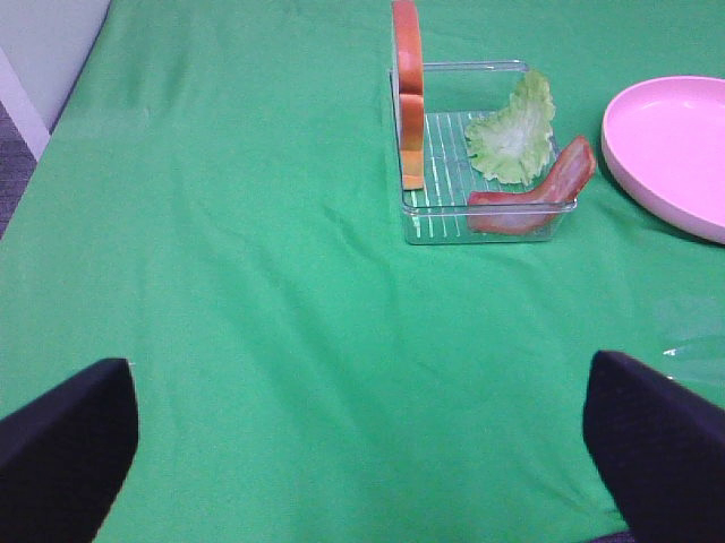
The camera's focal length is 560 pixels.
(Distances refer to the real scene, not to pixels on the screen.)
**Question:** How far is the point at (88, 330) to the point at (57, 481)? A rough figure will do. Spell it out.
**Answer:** thirty-five centimetres

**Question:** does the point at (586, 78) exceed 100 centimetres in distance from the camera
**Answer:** no

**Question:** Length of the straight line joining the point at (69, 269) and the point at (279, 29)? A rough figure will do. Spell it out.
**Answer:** thirty-eight centimetres

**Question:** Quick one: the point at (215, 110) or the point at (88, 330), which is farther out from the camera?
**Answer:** the point at (215, 110)

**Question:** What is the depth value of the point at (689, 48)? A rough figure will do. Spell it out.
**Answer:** sixty-four centimetres

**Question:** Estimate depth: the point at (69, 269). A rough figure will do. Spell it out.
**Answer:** forty-four centimetres

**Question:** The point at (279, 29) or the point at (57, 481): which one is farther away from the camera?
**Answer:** the point at (279, 29)

